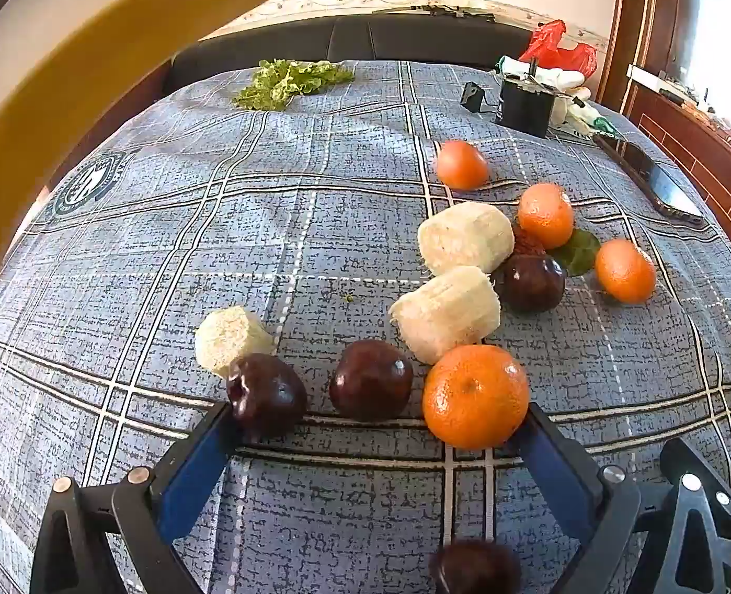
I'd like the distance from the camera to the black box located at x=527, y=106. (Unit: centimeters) 24.2
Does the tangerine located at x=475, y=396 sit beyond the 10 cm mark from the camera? no
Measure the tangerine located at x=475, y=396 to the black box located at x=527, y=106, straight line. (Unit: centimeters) 29.4
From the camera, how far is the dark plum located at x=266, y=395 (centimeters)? 9.7
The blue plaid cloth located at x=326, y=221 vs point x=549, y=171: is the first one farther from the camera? no
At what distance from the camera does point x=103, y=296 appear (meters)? 0.153
